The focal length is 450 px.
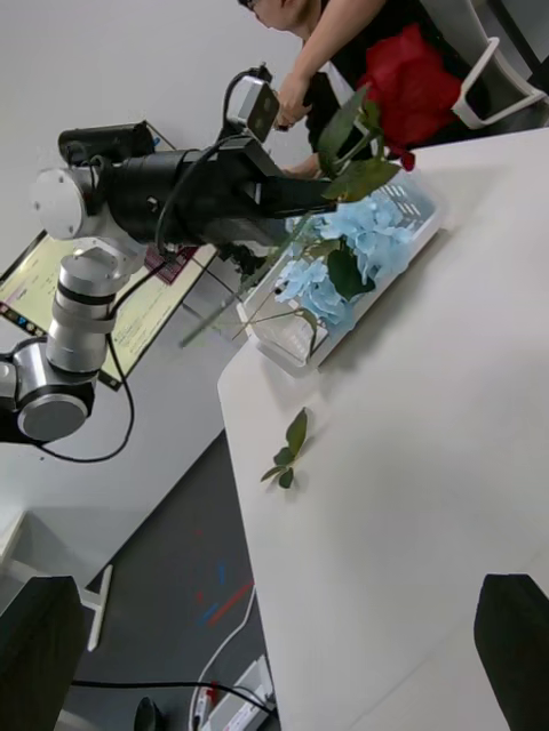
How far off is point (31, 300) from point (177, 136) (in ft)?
3.658

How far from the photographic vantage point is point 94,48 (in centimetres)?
204.2

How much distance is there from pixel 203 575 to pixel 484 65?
219.9 centimetres

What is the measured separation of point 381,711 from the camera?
1.154 ft

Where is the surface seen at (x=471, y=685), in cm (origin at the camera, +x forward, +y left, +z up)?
(31.2, -14.3, -22.5)

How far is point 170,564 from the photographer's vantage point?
2.418 m

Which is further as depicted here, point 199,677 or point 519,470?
point 199,677

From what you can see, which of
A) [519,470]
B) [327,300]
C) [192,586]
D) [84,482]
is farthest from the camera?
[84,482]

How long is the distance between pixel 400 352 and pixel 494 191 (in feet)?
0.949

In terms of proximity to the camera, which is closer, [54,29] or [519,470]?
[519,470]

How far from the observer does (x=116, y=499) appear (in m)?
2.950

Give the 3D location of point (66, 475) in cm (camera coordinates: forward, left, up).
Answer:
(280.1, 126.3, -68.2)

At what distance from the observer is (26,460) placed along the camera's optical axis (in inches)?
106.42

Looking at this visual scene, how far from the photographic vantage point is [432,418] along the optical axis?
49.1 cm

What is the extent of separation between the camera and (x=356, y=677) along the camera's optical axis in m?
0.384

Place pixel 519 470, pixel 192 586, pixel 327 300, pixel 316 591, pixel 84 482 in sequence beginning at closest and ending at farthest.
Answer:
1. pixel 519 470
2. pixel 316 591
3. pixel 327 300
4. pixel 192 586
5. pixel 84 482

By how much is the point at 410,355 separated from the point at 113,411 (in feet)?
7.907

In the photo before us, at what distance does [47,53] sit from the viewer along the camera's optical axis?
2.008 meters

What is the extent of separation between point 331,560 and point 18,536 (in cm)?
304.7

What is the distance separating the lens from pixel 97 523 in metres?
2.990

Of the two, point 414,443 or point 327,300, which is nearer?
point 414,443

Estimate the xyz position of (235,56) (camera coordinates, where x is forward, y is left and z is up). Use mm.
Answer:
(2192, 165, 1533)

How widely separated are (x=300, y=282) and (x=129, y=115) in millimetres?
2000
